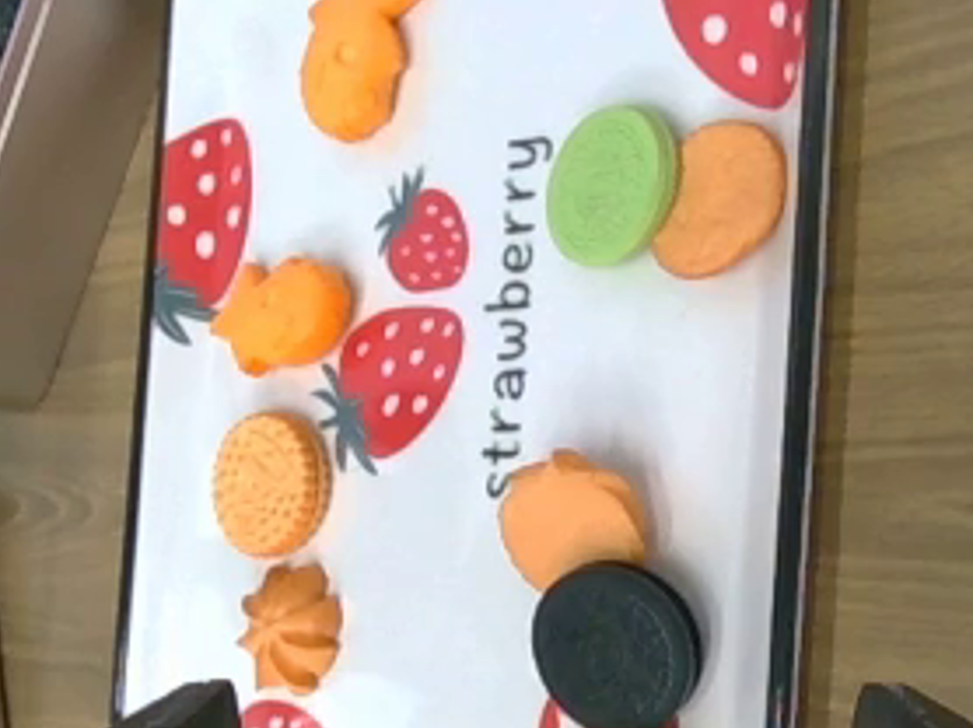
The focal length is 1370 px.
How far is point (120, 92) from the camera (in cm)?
51.3
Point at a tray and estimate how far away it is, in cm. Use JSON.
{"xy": [684, 383], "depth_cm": 36.5}
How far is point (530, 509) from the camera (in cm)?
36.9
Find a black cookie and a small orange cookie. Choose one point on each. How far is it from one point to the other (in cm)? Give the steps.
Black cookie: at (614, 628), depth ≈ 35.0 cm
Small orange cookie: at (271, 470), depth ≈ 44.7 cm
Difference in the image plane ≈ 11.5 cm
Depth difference = 44.7 - 35.0 = 9.7 cm
Distance = sqrt(difference in the image plane^2 + depth difference^2) = sqrt(11.5^2 + 9.7^2) = 15.0 cm
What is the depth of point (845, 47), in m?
0.345
